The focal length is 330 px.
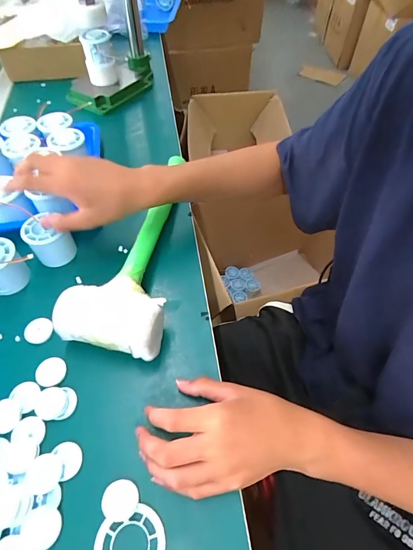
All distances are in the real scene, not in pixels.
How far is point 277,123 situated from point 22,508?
4.895ft

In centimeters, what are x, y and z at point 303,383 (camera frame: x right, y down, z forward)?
(13.9, 15.6, 47.2)

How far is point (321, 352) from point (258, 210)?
30.34 inches

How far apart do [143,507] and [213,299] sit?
52.5cm

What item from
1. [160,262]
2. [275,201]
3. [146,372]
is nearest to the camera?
[146,372]

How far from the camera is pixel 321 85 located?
2.05 metres

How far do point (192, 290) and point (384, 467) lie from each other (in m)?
0.27

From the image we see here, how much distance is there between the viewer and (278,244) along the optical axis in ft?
4.21

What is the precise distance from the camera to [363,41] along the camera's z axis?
1846mm

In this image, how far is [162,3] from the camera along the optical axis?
37.09 inches

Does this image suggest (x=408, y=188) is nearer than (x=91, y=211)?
Yes

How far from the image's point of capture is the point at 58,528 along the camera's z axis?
11.02 inches

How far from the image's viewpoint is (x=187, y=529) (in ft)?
0.94

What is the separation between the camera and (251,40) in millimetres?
1632

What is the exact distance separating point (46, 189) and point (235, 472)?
13.90 inches

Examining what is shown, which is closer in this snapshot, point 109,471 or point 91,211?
point 109,471

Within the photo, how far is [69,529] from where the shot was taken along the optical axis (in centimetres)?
28.1

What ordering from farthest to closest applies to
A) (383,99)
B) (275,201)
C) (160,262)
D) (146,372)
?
(275,201) → (160,262) → (146,372) → (383,99)

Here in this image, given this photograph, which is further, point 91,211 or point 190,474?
point 91,211

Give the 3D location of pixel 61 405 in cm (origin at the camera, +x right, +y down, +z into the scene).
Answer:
(-15.0, 13.5, 34.0)

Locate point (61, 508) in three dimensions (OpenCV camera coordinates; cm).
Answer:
(-12.7, 20.6, 28.9)

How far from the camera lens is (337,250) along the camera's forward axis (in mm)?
400

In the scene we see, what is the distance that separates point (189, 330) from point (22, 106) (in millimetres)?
627
